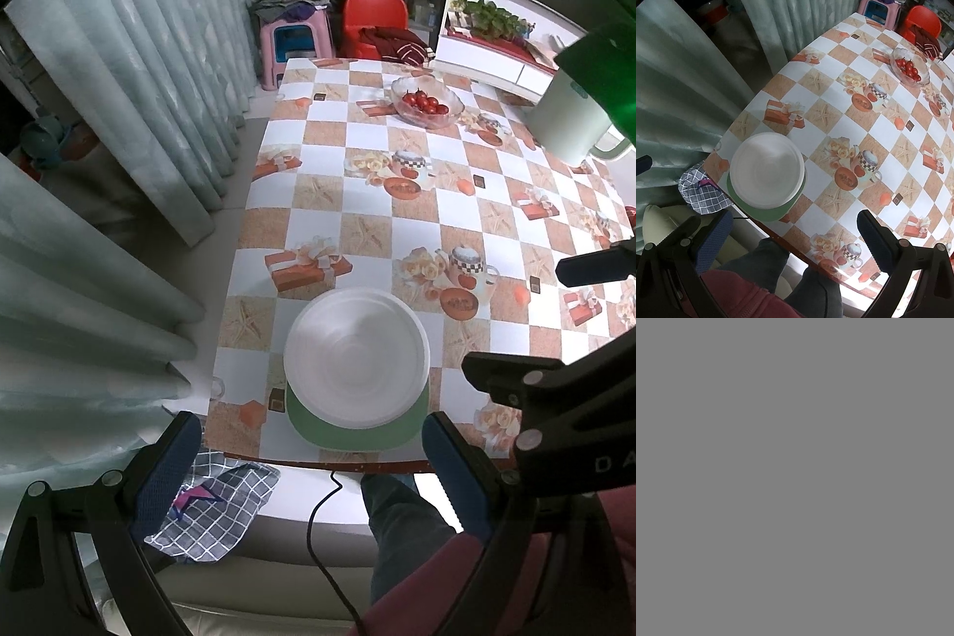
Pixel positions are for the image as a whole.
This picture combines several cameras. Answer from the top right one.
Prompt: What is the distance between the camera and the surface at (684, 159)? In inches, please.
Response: Its depth is about 23.1 inches.

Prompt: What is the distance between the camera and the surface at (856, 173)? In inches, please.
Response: Its depth is about 9.9 inches.

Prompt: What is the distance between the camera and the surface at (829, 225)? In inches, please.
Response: Its depth is about 9.7 inches.

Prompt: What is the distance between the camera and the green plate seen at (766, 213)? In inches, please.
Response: Its depth is about 9.5 inches.

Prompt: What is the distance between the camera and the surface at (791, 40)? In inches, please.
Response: Its depth is about 24.1 inches.

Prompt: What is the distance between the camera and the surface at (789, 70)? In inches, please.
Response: Its depth is about 11.6 inches.

